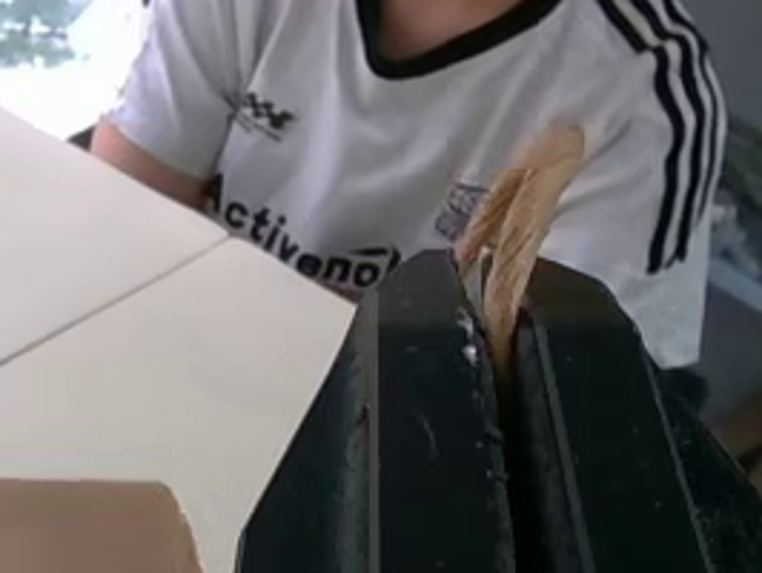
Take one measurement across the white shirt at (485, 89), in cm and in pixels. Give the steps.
Real span ≈ 40.9 cm
Edges: (149, 12), (722, 144)
Apparent span = sqrt((722 - 149)^2 + (144 - 12)^2) = 588 px
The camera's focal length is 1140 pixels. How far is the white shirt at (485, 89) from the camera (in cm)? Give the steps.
Depth = focal length * real span / apparent span = 1140 * 40.9 / 588 = 79.3 cm
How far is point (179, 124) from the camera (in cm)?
82.3
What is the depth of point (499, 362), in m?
0.078
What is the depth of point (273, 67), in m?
0.816
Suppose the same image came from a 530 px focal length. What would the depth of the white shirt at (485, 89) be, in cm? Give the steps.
Depth = focal length * real span / apparent span = 530 * 40.9 / 588 = 36.9 cm
